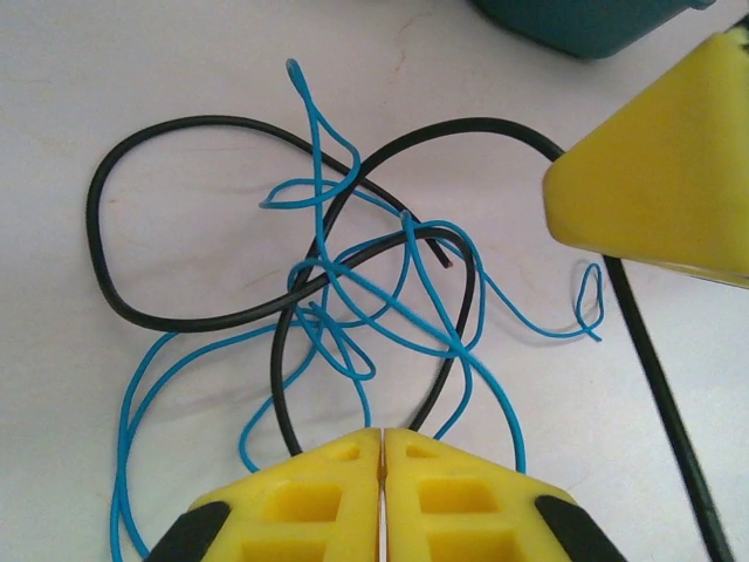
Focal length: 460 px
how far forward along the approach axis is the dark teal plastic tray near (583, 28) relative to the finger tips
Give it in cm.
Around 22 cm to go.
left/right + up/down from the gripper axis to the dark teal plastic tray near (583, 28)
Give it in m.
Move 0.11 m right and 0.09 m up.
